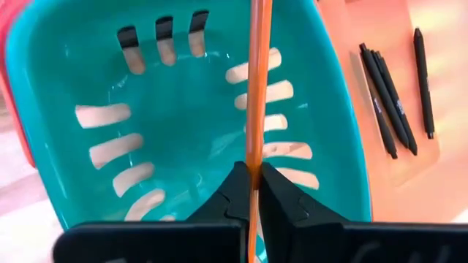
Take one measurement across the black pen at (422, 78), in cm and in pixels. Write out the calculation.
Physical size ≈ 14.6 cm
Edge pixels: (416, 28), (430, 138)
Size in the image = √((430 - 416)² + (138 - 28)²) = 111 px
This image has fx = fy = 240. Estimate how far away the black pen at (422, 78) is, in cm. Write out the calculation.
Depth = focal length × physical size / size in the image = 240 × 14.6 / 111 = 31.6 cm
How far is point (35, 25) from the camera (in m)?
0.10
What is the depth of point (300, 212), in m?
0.06
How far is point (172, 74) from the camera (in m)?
0.21
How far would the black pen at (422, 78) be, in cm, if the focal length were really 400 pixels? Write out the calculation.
Depth = focal length × physical size / size in the image = 400 × 14.6 / 111 = 52.6 cm
